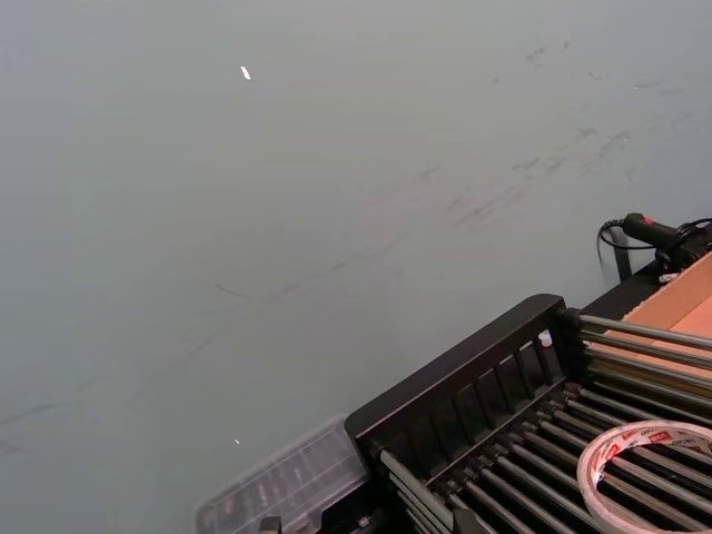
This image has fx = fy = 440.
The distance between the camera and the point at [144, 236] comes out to 383 mm.
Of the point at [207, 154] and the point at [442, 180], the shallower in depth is the point at [207, 154].
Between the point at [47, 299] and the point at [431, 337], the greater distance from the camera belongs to the point at [431, 337].
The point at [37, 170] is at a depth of 348 mm.
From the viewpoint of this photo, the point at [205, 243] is 402 mm away.
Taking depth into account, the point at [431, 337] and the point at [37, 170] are 409 mm apart.
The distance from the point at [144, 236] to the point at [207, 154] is 91 mm.
